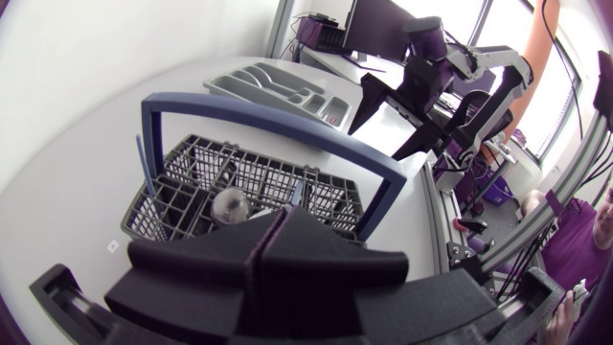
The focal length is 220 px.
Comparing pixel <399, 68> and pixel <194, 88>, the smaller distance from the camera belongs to pixel <194, 88>.
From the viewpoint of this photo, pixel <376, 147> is 22.8 inches away.
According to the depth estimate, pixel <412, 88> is 10.1 inches from the camera.
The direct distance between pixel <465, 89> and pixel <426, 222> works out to 70.0 inches.
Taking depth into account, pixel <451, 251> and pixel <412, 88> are 11.8 inches apart.
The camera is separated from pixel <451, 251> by 11.7 inches.
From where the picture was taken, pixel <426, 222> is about 15.9 inches away.
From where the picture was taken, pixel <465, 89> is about 57.2 inches away.
